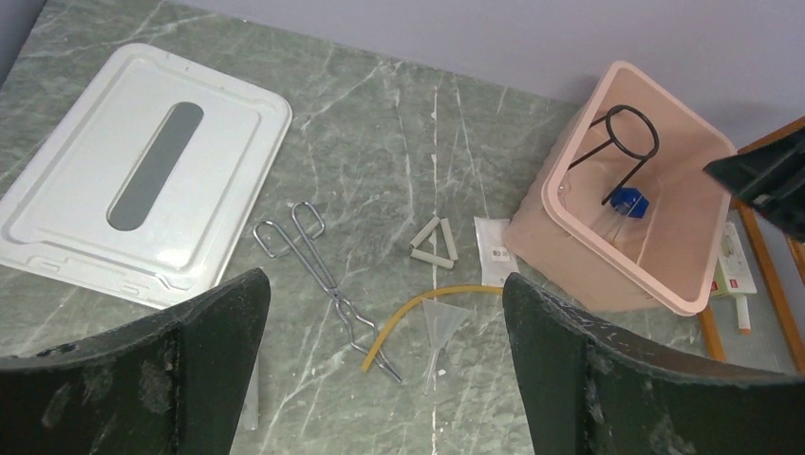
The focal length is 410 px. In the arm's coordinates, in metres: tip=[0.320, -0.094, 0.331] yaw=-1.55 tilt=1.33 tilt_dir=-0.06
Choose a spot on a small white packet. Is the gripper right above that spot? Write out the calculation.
Small white packet: at (498, 261)
Where the gripper would land: (302, 366)
Offset right in the picture: about 0.238 m
Offset up in the picture: about 0.142 m
Picture right, in the arm's axes = (cos(yaw), sin(yaw)) = (cos(-1.55), sin(-1.55)) = (0.021, -1.000)
Picture up, in the arm's axes = (-sin(yaw), cos(yaw)) = (1.000, 0.021)
Move = offset right * picture right + offset up * picture up = 0.238 * (0.021, -1.000) + 0.142 * (1.000, 0.021) = (0.147, -0.235) m
New position = tip + move = (0.320, -0.094) + (0.147, -0.235) = (0.467, -0.329) m
Distance to move = sqrt(0.147^2 + (-0.235)^2) = 0.277 m
Lined up (within 0.02 m)? 0.277 >= 0.02, so no
